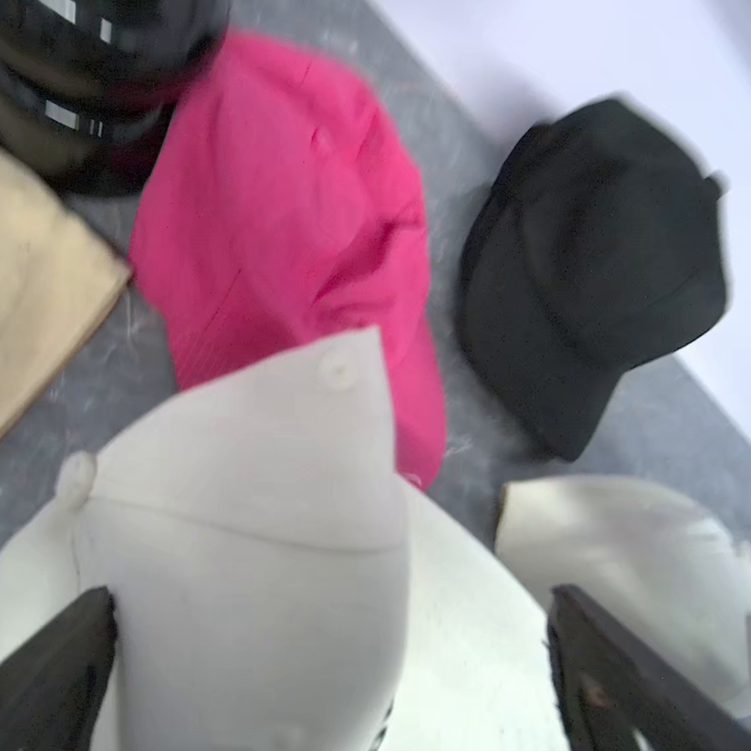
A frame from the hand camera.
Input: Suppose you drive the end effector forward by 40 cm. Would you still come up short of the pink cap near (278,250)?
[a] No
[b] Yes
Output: a
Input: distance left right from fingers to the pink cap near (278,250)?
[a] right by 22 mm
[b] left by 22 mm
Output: b
